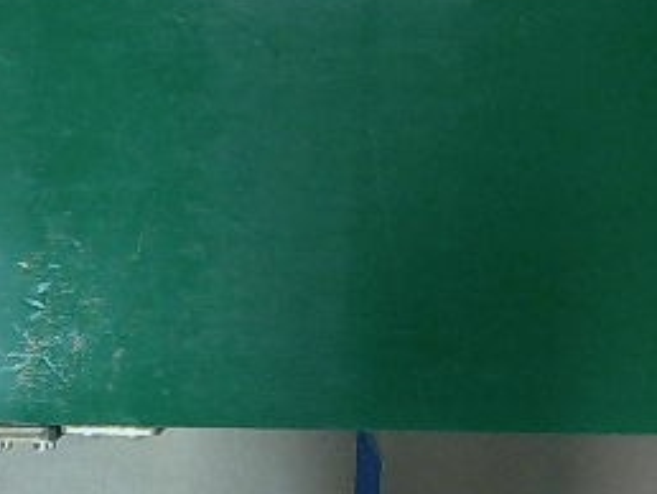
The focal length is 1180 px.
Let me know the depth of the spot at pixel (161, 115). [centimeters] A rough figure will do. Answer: Maybe 38cm.
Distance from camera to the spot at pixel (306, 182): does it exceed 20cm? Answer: Yes.
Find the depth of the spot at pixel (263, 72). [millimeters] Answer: Maybe 382mm.
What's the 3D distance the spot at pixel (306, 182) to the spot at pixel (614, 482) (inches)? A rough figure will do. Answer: Straight line: 7in.
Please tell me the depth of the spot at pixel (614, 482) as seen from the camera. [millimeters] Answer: Maybe 451mm.
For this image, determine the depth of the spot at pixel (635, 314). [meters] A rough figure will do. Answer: Approximately 0.39m.
